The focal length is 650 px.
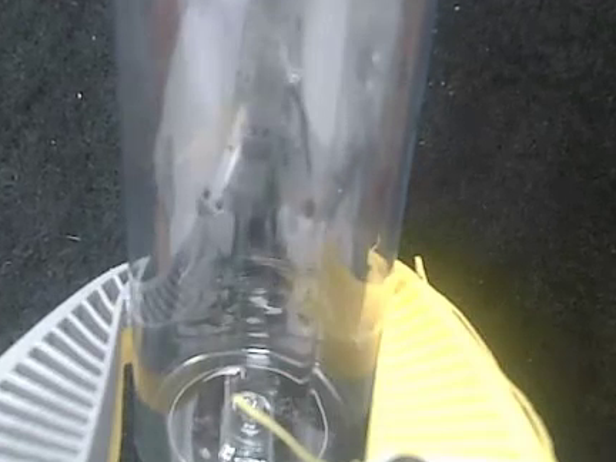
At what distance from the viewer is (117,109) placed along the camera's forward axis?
0.137m

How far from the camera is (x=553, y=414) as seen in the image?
15.0 cm

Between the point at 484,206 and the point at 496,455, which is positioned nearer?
the point at 496,455

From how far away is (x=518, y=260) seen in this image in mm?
148

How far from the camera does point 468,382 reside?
0.122 metres

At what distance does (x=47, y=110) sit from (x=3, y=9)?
2.4 centimetres

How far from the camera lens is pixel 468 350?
0.128 m

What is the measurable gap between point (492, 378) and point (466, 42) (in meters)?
0.072

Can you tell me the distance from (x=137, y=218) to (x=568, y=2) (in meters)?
0.106

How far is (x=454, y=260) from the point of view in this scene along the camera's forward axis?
0.146 meters

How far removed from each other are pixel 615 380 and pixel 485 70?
0.240ft

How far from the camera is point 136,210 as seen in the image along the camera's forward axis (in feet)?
0.445

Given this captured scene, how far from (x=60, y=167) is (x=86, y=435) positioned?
5.8cm

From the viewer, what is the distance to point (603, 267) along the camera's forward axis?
0.150m

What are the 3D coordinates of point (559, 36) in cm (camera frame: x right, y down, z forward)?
(5.5, -4.3, 14.7)

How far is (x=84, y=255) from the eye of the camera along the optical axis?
13.7 cm

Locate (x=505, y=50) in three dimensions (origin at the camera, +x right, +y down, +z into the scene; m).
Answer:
(0.043, -0.040, 0.146)

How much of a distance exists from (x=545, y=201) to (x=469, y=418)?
56 millimetres

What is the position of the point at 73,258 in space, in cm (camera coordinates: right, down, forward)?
(-5.1, 0.6, 13.7)
